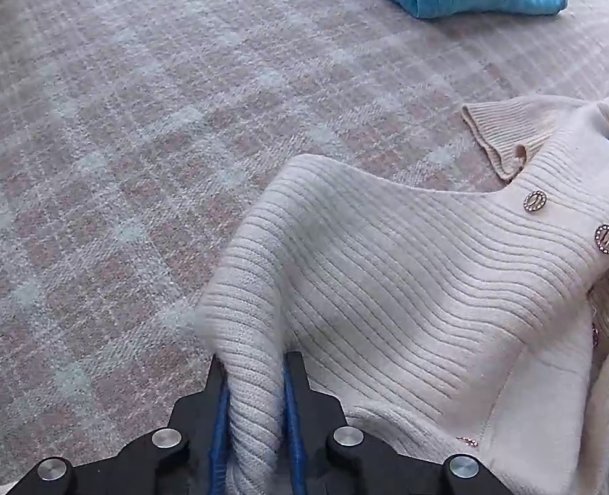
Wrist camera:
### When you look at this photo, can you tell me which of the two, pixel (88, 391) or pixel (27, 55), is positioned farther away from the camera that took it?
Pixel (27, 55)

### Depth to pixel (508, 148), please. In mm, please. Roughly is fine.
201 mm

### Of pixel (112, 310) and pixel (250, 121), is the latter farther from the camera?
Yes

### What distance is pixel (364, 295) from the camera at (mm)? Roughly is fine.
139 mm

### What's the depth to pixel (154, 415) (mm)? Roughly is fine.
121 mm

